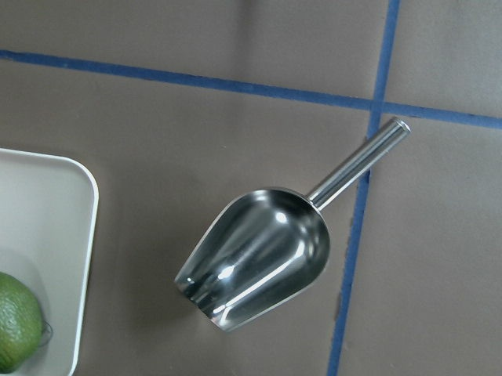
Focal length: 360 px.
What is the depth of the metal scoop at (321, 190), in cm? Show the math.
True size ≈ 23.6 cm
Opposite edges: (202, 310), (395, 118)
Size in pixels = sqrt((395 - 202)^2 + (310 - 118)^2) = 272 px
Depth = focal length * true size / size in pixels = 360 * 23.6 / 272 = 31.2 cm
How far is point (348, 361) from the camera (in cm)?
35.5
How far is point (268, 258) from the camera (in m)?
0.316
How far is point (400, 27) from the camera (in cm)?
33.3
